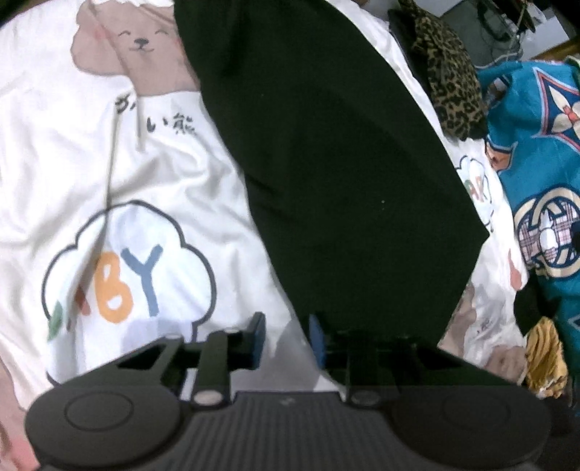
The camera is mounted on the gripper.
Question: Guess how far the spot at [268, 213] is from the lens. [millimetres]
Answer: Around 190 millimetres.

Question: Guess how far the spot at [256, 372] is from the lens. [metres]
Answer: Around 0.17 metres.

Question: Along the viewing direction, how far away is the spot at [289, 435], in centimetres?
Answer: Around 5 centimetres.

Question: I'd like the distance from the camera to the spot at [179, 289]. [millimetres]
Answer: Around 163 millimetres.

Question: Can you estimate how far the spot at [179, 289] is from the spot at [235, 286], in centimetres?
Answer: Around 4 centimetres.

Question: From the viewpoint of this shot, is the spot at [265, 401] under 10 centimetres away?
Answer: Yes.

